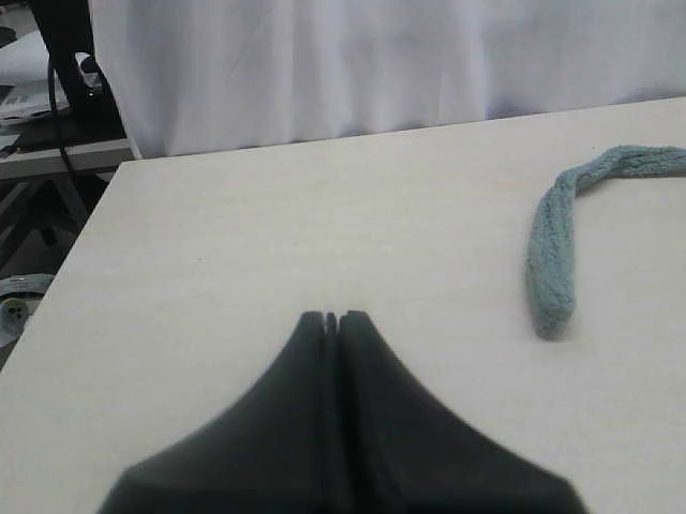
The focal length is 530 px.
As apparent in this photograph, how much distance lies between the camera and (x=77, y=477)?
31.8 centimetres

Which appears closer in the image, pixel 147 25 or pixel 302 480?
pixel 302 480

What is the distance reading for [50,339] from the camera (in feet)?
1.386

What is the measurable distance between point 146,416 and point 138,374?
0.131ft

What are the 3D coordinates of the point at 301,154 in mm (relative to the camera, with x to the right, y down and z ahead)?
(-49, -99, 661)

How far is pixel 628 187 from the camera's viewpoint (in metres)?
0.524

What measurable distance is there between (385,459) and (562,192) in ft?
1.568

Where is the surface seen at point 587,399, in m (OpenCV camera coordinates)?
(0.152, 0.103, 0.328)

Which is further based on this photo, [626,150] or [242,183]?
[242,183]

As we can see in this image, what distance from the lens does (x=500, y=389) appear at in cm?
34.0

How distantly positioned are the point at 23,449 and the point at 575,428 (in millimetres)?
341

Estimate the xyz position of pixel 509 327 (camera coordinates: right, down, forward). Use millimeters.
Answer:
(122, 68, 384)

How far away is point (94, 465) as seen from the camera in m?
0.324

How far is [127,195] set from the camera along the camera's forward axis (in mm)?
617

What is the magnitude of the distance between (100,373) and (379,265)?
233mm

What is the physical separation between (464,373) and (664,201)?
289 millimetres

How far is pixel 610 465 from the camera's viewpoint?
292 mm

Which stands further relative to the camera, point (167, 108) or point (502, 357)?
point (167, 108)

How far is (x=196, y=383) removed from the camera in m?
0.369

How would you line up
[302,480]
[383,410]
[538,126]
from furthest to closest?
[538,126]
[383,410]
[302,480]

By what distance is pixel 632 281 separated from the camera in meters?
0.412

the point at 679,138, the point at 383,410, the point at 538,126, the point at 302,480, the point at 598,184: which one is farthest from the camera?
the point at 538,126

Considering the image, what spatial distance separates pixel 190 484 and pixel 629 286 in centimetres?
42.6
